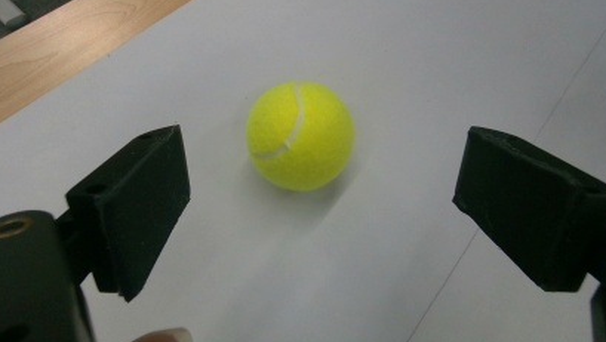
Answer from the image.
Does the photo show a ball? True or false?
True.
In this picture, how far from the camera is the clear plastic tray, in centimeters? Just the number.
Not in view.
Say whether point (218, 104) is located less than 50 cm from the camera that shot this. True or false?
True.
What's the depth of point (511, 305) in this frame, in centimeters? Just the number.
19.9
